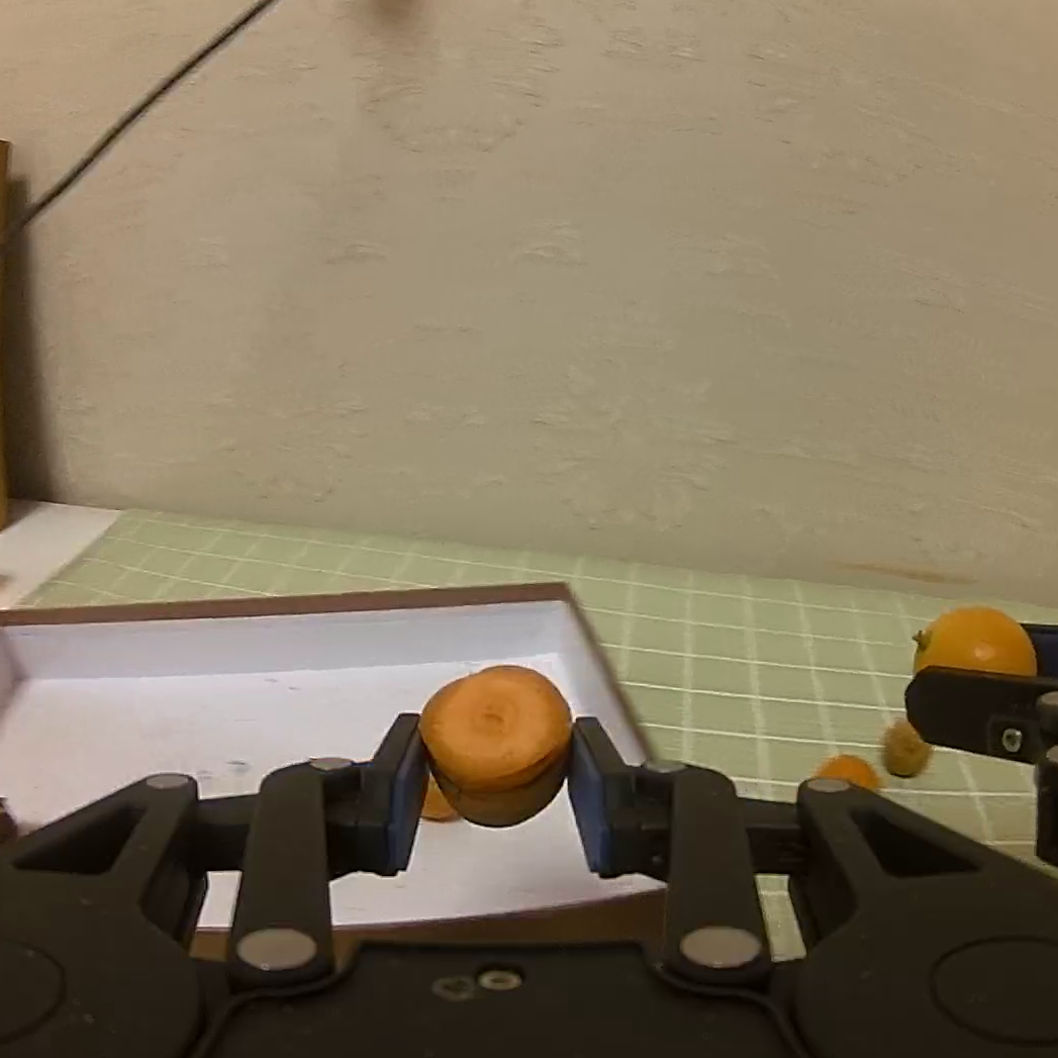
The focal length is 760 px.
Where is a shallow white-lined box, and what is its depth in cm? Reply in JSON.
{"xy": [167, 709], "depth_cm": 36.1}
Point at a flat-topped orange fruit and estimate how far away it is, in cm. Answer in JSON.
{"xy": [495, 750], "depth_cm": 13.9}
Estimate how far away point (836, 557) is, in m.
0.52
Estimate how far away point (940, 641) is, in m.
0.17
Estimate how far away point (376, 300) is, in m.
0.51
